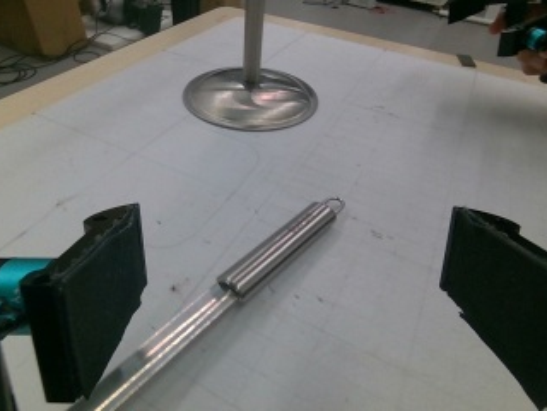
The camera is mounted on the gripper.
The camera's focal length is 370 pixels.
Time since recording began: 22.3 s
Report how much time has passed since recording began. 22.3 s
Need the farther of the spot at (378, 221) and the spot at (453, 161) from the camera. the spot at (453, 161)
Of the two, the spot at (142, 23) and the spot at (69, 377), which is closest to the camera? the spot at (69, 377)
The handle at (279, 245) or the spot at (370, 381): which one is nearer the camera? the spot at (370, 381)
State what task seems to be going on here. The gripper seems to be getting ready to pick up the metal utensil.
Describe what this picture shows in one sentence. A metal utensil with a cylindrical handle lies on a white tabletop between two black gripper fingers, with a round metal base and upright pole behind it.
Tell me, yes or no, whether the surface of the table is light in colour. Yes, it is.
